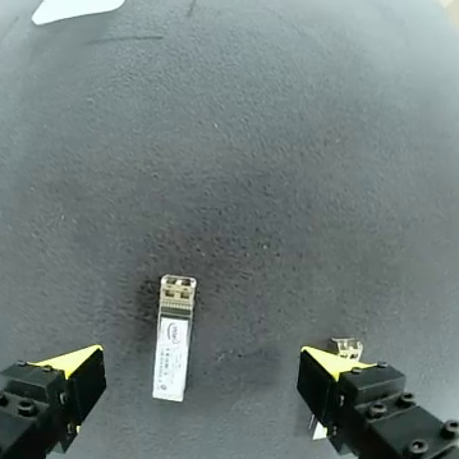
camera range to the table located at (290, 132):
11.9 centimetres
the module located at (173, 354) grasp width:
1.4 centimetres
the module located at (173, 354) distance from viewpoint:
10.6 centimetres
